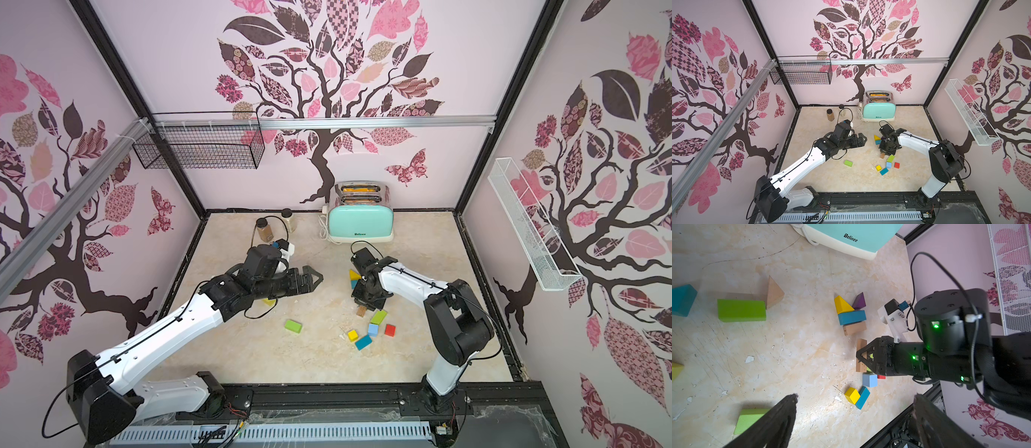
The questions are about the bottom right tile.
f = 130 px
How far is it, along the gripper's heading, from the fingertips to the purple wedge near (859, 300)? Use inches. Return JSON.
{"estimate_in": 12.0}
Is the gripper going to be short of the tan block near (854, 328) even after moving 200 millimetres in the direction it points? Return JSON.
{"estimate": true}
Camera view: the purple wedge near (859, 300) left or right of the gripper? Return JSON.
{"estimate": "right"}
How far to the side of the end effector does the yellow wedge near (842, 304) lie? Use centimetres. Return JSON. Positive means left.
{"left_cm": 2.6}
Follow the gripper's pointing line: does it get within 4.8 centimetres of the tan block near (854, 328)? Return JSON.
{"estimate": false}
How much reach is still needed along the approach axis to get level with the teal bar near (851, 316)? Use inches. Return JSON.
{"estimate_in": 10.8}
